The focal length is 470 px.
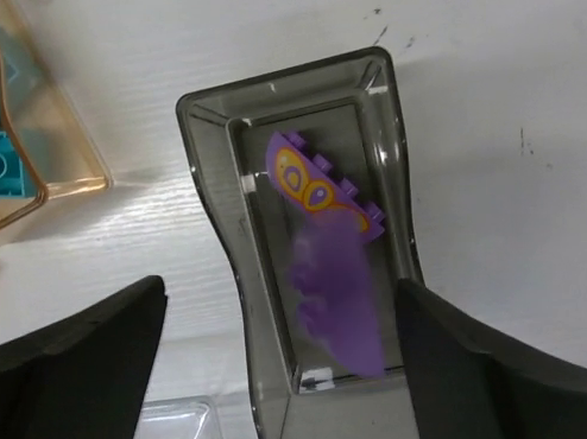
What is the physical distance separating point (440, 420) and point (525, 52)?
18.3 cm

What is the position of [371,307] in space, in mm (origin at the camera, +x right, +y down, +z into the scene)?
(36, 41, 214)

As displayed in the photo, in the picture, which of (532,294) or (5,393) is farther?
(532,294)

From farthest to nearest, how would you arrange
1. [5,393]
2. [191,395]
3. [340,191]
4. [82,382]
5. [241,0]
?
[191,395], [241,0], [340,191], [82,382], [5,393]

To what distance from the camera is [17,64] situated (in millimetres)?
213

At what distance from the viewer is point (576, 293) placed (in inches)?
9.00

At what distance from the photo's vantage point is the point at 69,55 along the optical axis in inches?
9.16

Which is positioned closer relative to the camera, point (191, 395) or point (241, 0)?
point (241, 0)

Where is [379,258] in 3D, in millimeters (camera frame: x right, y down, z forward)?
(42, 19, 229)

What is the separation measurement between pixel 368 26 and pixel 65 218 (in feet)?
0.593

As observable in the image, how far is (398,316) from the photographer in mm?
148

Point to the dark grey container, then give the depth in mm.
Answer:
[213,185], 177 mm

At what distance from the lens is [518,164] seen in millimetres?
223

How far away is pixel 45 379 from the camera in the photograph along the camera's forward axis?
0.081m

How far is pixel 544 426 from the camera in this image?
6.0 cm

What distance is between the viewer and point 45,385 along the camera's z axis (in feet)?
0.267

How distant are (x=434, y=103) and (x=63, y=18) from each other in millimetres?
186

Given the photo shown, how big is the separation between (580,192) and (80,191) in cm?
25.0

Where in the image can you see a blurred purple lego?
(336,286)
